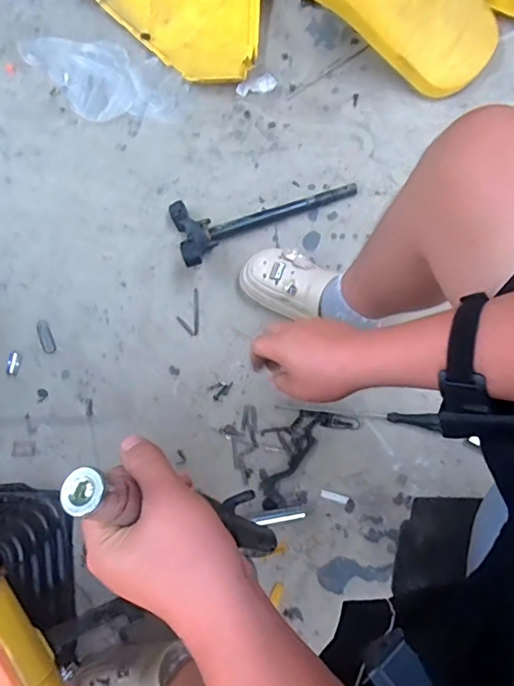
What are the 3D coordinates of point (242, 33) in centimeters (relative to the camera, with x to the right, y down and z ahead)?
(-3.3, -69.1, 111.0)

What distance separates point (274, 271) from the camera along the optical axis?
881 mm

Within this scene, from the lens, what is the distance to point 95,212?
1.036 metres

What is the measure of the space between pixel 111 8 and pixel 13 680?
4.245ft

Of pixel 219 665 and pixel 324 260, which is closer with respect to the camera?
pixel 219 665

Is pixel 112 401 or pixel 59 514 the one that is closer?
pixel 59 514

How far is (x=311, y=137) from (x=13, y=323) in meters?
0.721

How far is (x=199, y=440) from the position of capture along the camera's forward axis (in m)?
0.883

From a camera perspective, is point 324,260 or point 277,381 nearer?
point 277,381

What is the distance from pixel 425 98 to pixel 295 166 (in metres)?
0.323

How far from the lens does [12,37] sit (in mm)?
1176

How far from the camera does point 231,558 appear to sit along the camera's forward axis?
289 millimetres

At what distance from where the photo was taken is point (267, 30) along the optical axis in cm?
112.9

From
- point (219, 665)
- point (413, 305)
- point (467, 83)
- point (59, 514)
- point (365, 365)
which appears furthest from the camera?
point (467, 83)

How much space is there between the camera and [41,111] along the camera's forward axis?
3.617ft

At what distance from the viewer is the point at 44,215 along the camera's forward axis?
104.4cm

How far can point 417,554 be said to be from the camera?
0.702 m

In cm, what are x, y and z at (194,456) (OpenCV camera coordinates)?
(-11.0, 20.1, 87.4)

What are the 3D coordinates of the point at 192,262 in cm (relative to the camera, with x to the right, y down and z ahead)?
(-11.9, -14.9, 91.7)

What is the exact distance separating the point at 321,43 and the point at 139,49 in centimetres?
41.2

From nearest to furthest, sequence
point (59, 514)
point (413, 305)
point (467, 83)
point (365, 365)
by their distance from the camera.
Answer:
1. point (365, 365)
2. point (413, 305)
3. point (59, 514)
4. point (467, 83)

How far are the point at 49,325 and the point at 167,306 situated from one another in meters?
0.233

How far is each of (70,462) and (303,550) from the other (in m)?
0.431
